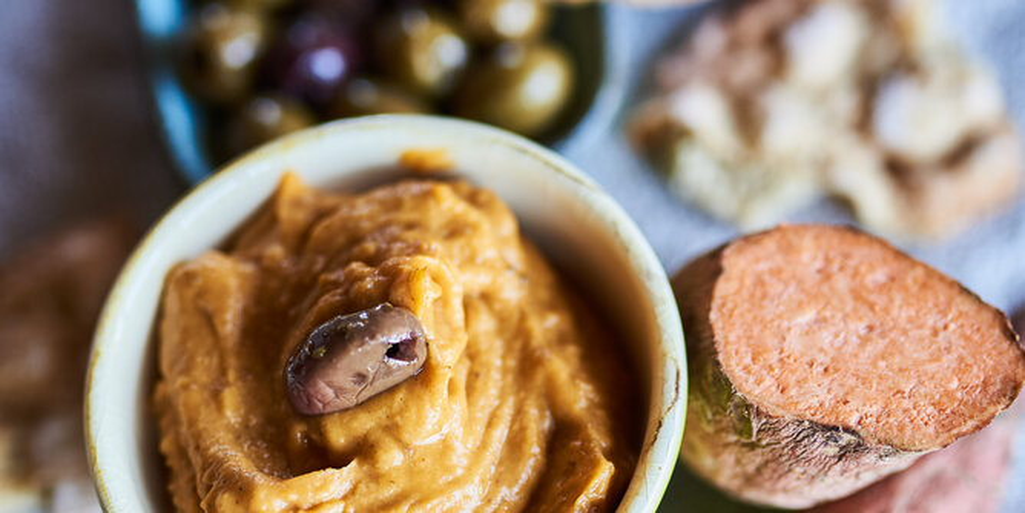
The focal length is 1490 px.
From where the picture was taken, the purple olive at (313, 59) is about 283 mm away.
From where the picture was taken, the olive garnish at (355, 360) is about 190 mm away.
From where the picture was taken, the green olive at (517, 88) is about 280 mm away.
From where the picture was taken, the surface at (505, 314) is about 208 mm away.
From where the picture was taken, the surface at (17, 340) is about 276 mm away.
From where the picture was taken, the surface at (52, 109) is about 307 mm away.
